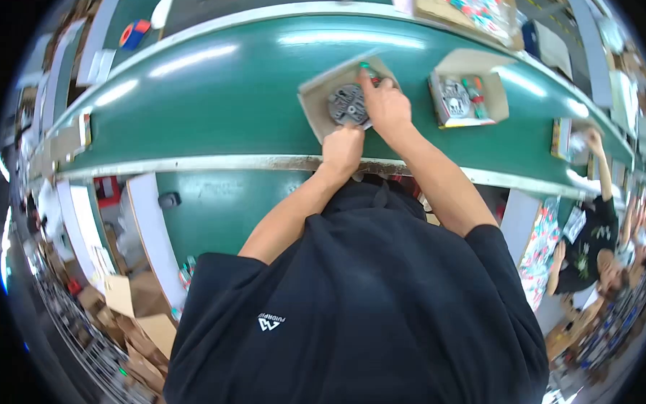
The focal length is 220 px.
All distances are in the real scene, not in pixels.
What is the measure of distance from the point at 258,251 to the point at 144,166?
65.4 cm

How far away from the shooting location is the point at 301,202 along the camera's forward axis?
14.86 inches

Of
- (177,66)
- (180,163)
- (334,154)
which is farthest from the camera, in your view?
(177,66)

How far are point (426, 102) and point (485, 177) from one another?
284 mm

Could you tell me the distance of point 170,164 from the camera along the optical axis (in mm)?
599

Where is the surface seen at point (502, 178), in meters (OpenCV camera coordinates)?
(0.538, -0.073, 0.502)

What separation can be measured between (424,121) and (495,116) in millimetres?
213

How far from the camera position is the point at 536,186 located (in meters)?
0.492

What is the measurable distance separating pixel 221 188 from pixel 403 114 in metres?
0.527

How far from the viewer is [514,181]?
0.501 meters

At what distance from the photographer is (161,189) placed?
64.2 centimetres

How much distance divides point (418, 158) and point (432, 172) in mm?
35

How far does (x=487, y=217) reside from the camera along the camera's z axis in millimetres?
253

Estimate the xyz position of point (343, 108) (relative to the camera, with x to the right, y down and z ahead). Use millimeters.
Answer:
(46, -221, 486)

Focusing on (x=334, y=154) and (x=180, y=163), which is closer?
(x=334, y=154)

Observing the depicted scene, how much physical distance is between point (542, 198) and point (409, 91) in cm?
64.0

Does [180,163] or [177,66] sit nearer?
[180,163]

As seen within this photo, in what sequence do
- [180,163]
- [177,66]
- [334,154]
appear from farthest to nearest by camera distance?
1. [177,66]
2. [180,163]
3. [334,154]

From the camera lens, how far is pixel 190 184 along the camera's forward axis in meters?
0.623

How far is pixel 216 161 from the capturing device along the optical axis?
23.26 inches

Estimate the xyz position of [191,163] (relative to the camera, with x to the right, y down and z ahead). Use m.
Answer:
(-0.413, -0.121, 0.596)

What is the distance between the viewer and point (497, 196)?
3.707ft
